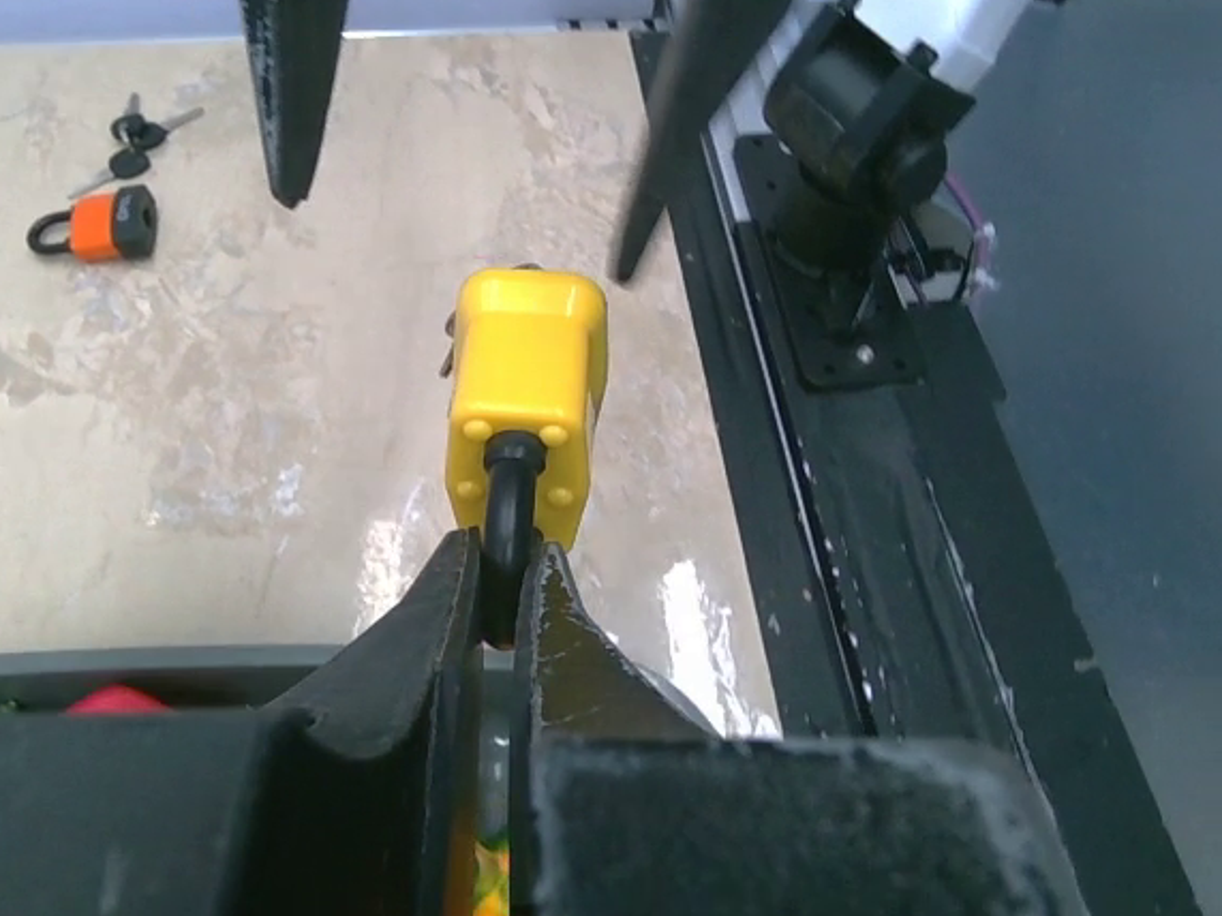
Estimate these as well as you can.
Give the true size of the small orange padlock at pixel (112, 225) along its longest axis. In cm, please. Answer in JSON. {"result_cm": 7.7}
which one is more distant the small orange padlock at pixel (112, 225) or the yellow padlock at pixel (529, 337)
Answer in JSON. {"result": "small orange padlock"}
